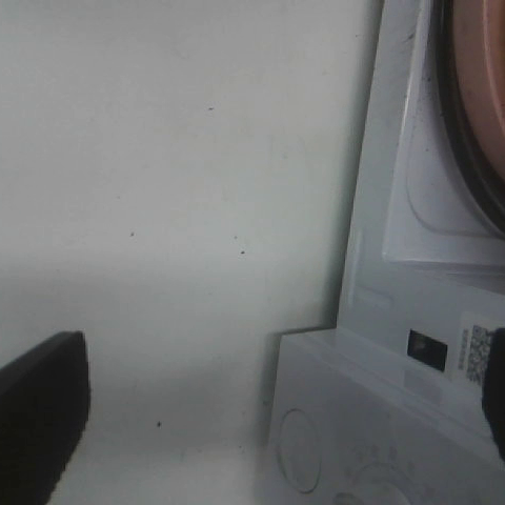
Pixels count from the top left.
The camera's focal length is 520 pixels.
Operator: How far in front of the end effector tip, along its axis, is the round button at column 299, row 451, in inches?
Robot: around 3.8in
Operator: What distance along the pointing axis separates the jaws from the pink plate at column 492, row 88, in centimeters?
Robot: around 14.9cm
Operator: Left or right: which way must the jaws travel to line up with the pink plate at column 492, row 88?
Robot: right
